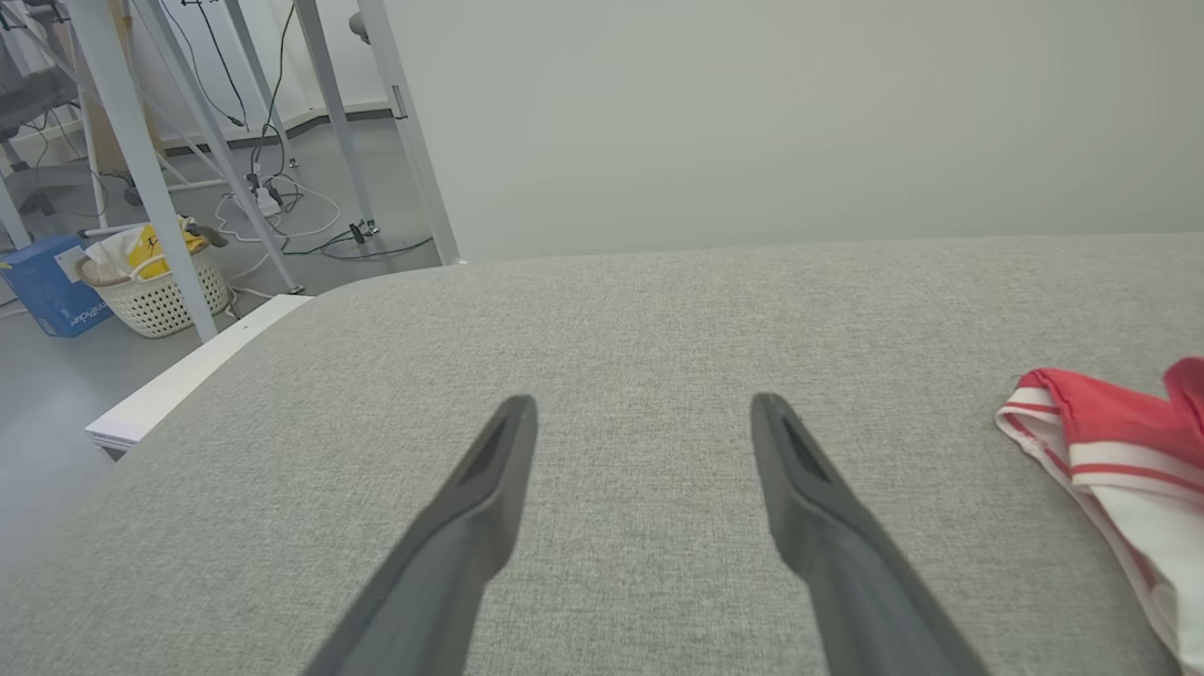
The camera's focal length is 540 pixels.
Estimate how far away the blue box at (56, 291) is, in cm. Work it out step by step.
Real span ≈ 23.0 cm
Endpoints: (32, 244), (77, 333)
Span in pixels = √((77 − 32)² + (333 − 244)²) = 100 px
Distance from the camera = focal length × real span ÷ span in pixels = 540 × 23.0 ÷ 100 = 124.2 cm
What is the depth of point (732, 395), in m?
0.258
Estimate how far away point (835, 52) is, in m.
0.513
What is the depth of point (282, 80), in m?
2.434
